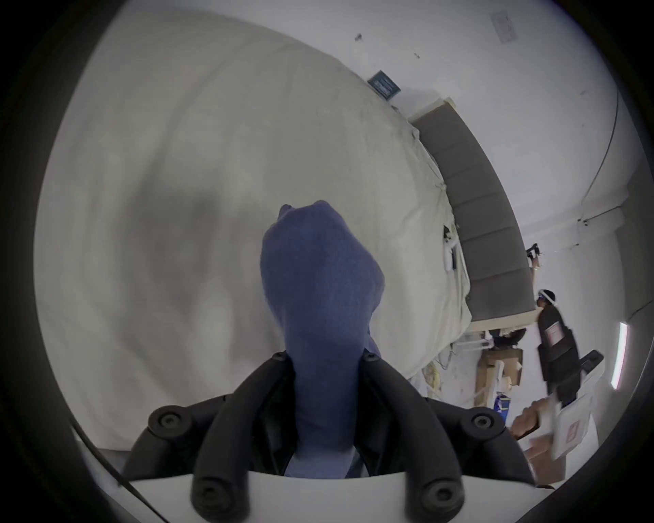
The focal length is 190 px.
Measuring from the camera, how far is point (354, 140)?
387 millimetres

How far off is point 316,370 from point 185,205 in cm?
18.8

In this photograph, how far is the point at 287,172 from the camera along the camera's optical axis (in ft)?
0.809

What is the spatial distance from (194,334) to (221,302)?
0.137 ft

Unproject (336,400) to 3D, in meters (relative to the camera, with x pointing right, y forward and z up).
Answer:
(0.004, 0.079, -0.068)

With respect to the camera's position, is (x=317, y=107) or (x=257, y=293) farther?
(x=317, y=107)

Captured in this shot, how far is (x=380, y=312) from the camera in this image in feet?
1.033

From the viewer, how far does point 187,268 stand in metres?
0.150

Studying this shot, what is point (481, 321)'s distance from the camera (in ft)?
1.937

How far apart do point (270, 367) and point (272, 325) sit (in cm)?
11.8

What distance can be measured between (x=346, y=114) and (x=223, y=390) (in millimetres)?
584

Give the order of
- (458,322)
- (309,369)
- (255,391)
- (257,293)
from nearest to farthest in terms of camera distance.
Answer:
(255,391), (309,369), (257,293), (458,322)

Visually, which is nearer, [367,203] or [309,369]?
[309,369]

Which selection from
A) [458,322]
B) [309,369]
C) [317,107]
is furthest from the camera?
[458,322]

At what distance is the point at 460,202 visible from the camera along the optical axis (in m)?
0.680

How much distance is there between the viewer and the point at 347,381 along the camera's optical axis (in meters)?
0.083

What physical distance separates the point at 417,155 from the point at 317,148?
0.605 metres

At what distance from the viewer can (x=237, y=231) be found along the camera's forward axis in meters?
0.189

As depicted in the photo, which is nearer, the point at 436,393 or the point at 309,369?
the point at 309,369

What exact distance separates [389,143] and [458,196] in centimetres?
42.0

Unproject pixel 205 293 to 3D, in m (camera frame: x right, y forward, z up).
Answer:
(-0.115, 0.157, -0.030)

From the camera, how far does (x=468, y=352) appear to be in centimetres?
244.1

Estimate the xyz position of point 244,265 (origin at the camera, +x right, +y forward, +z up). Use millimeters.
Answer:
(-86, 187, -4)
